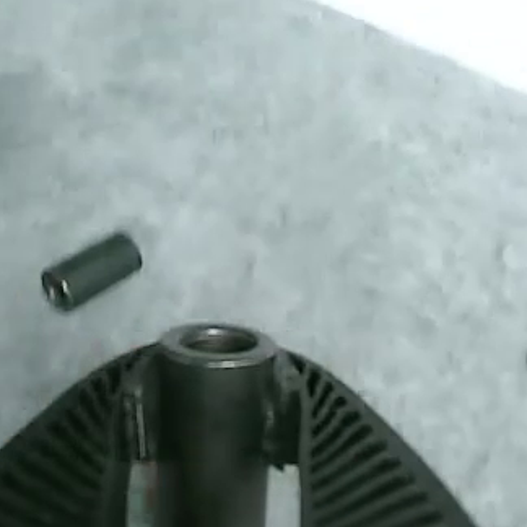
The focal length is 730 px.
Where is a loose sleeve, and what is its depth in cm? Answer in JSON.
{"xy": [91, 270], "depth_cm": 26.2}
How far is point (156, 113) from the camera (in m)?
0.371
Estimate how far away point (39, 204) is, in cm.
30.3
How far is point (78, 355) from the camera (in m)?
0.248
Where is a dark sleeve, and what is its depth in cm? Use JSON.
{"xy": [207, 464], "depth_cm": 11.4}
